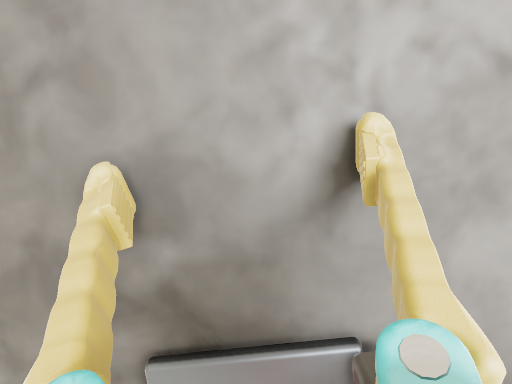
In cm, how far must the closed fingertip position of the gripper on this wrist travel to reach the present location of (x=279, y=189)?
2.7

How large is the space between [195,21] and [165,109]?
0.048 metres

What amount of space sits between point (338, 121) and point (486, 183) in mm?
90

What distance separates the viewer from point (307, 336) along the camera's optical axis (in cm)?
20.0

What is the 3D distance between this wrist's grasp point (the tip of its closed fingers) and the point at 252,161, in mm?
9

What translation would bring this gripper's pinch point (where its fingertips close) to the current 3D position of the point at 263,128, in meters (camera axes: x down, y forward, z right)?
(-0.020, 0.002, 0.013)

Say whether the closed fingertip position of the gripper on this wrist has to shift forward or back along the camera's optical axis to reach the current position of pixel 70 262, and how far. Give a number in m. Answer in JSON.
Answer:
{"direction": "back", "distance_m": 0.062}

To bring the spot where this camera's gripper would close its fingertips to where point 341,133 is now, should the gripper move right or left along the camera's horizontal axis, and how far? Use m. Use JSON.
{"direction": "right", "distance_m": 0.055}

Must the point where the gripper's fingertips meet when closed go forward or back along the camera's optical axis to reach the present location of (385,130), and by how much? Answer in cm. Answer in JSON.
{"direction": "back", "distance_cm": 2.5}

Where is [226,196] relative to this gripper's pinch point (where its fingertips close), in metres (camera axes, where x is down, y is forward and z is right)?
(0.017, 0.009, -0.008)

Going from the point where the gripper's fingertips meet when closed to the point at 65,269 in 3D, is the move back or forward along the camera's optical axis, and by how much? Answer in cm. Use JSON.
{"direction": "back", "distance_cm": 6.5}

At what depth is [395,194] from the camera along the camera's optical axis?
0.115 metres

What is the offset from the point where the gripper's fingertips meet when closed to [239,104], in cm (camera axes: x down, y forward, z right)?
(-3.2, 0.0, 0.0)

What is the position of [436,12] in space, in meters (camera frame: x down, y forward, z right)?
(-0.091, 0.167, 0.092)

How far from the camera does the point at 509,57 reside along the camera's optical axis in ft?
0.558

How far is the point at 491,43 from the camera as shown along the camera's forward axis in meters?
0.169

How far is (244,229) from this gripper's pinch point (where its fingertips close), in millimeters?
39

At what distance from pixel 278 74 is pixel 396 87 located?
6.3cm

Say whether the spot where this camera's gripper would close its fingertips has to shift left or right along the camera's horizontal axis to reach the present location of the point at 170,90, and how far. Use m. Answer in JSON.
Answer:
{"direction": "left", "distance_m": 0.037}

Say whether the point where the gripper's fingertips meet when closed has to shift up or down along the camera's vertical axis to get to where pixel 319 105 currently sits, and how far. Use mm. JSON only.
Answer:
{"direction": "up", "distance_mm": 32}
